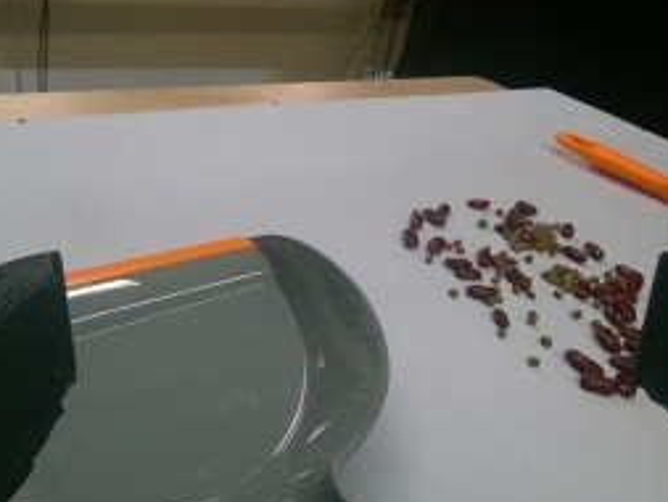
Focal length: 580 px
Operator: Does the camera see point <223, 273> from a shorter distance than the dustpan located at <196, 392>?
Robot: No
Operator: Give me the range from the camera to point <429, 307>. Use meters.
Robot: About 0.283 meters from the camera.
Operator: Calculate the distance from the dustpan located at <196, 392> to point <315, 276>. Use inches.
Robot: The distance is about 2.9 inches.
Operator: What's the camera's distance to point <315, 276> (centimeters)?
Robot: Somewhere near 25.0 centimeters.
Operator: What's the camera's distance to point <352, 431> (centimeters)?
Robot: Roughly 16.6 centimeters from the viewpoint.
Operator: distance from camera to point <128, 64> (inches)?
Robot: Somewhere near 58.5 inches.
